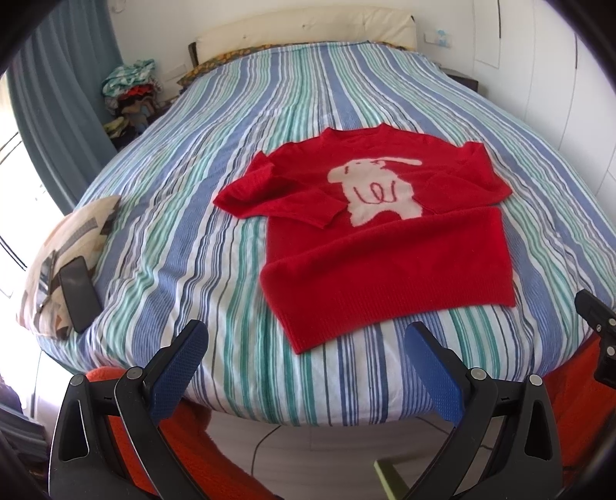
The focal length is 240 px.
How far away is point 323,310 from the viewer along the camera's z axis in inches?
10.11

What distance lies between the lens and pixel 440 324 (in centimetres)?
22.3

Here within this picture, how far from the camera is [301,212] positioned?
0.35 meters

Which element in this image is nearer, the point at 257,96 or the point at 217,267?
the point at 217,267

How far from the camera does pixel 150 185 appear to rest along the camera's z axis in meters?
0.53

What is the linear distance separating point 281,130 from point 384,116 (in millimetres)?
283

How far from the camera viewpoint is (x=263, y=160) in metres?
0.44

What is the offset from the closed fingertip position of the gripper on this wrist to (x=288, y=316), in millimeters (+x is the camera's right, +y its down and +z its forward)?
(-19, 35, 126)

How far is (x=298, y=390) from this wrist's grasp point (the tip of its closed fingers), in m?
0.13

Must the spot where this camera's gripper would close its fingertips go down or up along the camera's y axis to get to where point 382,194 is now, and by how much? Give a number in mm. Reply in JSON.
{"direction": "up", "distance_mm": 131}

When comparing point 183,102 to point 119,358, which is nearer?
point 119,358

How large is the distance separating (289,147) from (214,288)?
341 millimetres

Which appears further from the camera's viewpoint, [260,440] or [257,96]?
[257,96]

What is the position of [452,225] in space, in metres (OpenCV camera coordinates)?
(0.216, -0.042, 0.297)

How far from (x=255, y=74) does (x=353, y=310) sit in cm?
145.7

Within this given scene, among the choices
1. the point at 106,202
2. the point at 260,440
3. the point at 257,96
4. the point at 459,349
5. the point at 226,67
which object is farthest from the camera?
the point at 226,67

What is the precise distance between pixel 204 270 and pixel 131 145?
106.3 cm

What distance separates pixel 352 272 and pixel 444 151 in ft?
1.22

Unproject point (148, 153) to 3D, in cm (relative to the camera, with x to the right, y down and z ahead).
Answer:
(-60.6, -38.7, 70.5)

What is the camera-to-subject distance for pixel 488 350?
191 mm

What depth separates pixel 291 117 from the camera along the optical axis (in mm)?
624

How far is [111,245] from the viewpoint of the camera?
402 millimetres

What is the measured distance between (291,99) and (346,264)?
819 mm

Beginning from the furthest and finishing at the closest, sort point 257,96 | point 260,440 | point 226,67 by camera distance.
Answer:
1. point 226,67
2. point 257,96
3. point 260,440

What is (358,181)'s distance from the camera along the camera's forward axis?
387 mm

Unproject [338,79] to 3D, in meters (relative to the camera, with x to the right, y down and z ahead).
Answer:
(0.162, -0.863, 0.931)

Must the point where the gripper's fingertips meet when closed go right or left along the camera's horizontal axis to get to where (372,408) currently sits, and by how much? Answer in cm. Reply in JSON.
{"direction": "right", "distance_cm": 6.5}
